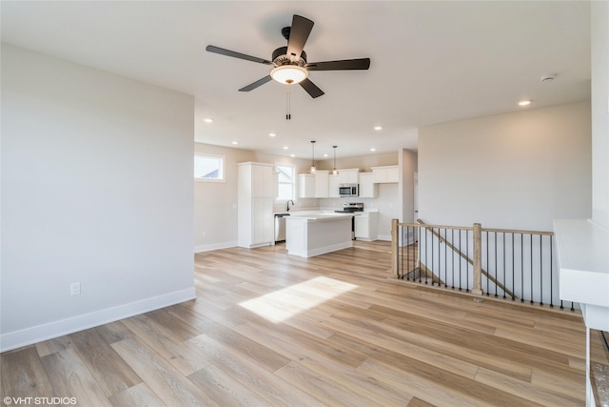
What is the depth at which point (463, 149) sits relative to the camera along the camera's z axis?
190 inches

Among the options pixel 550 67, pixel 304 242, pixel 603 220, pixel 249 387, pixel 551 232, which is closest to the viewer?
pixel 603 220

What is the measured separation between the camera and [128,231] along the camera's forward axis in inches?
125

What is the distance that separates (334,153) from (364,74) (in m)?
5.74

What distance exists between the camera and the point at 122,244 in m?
3.14

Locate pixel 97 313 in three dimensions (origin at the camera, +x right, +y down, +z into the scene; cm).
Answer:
(-217, 115, 297)

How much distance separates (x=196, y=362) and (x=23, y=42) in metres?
3.11

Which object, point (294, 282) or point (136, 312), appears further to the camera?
point (294, 282)

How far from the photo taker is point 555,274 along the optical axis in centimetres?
418

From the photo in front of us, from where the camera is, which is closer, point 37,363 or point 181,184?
point 37,363

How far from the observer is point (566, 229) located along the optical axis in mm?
1437

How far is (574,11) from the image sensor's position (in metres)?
2.07

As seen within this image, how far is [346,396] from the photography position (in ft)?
6.28

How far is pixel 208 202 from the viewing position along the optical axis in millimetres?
7090

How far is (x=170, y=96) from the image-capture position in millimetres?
3525

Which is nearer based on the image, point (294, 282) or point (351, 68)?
point (351, 68)

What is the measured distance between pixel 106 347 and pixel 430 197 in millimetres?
5093

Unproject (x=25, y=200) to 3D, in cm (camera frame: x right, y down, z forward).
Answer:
(-252, -3, 255)

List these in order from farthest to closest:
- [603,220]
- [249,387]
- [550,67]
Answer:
[550,67]
[249,387]
[603,220]

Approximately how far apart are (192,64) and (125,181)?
1478mm

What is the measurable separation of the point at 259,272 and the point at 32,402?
330 centimetres

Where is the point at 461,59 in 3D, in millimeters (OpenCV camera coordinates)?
(1536, -1401, 2762)

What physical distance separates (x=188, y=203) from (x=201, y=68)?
1670 millimetres
